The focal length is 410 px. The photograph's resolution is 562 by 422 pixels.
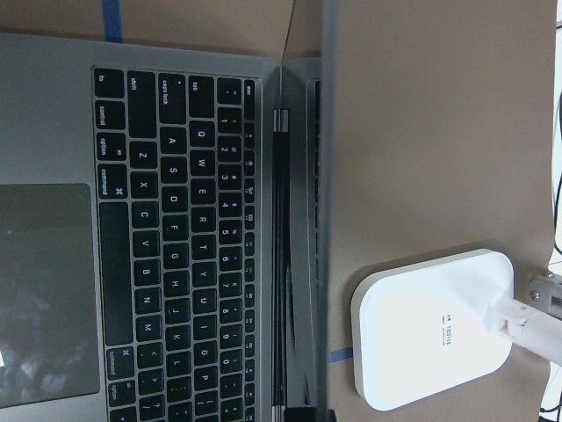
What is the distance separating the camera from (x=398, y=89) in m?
0.333

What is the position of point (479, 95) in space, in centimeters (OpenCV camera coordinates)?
(17.8, -10.5, 36.5)

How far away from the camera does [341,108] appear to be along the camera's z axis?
317 mm

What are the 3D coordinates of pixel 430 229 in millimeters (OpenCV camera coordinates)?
(133, 15, 362)

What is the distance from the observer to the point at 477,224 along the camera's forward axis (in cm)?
38.1

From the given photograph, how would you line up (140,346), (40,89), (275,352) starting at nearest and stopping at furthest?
(40,89) < (140,346) < (275,352)

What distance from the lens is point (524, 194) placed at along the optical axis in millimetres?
400

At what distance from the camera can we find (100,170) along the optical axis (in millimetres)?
256

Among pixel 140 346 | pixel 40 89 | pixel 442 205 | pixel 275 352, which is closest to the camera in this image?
pixel 40 89

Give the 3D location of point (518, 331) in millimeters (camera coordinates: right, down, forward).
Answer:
(202, 101, 346)

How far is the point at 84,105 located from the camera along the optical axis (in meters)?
0.249

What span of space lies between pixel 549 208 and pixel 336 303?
254mm

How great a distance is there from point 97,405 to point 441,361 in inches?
11.11

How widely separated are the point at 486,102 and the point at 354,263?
192 millimetres

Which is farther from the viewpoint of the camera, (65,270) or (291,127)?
(291,127)

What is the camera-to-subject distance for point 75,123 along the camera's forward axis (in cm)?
24.8

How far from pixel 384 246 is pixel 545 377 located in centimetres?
26.7

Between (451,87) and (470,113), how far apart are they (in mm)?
31

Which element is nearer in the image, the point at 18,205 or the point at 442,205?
the point at 18,205

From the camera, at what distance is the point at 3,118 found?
0.235 metres

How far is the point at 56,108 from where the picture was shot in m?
0.244

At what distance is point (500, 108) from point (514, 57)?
0.049 meters

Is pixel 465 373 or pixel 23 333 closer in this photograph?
pixel 23 333
